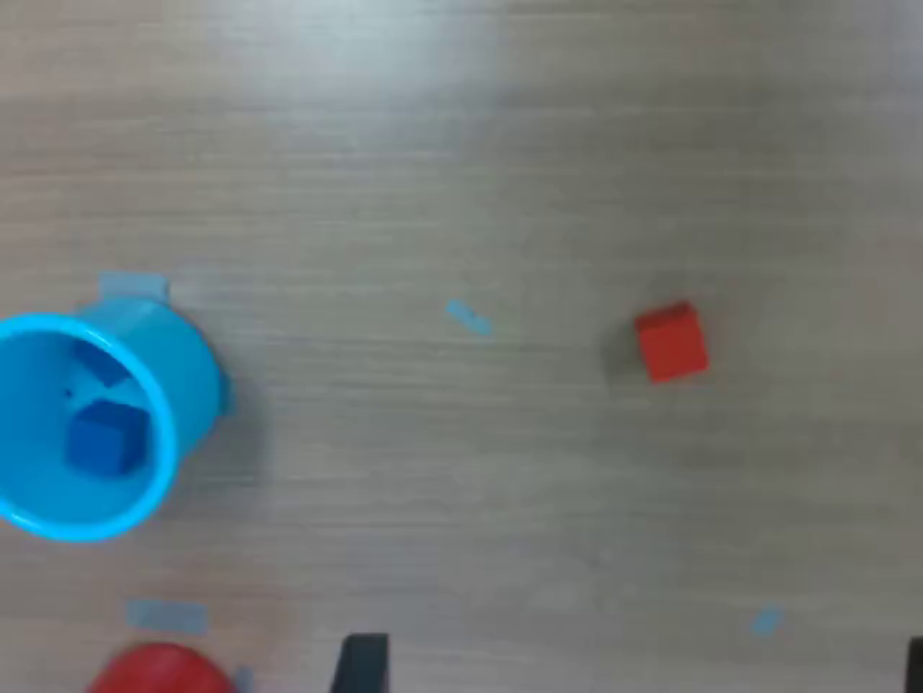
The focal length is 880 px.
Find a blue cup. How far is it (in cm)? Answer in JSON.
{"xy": [65, 504], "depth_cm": 39.1}
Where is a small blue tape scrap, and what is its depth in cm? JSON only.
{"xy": [456, 309], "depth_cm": 40.7}
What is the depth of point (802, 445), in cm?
40.9
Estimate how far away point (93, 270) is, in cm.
42.0
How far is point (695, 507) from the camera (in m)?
0.42
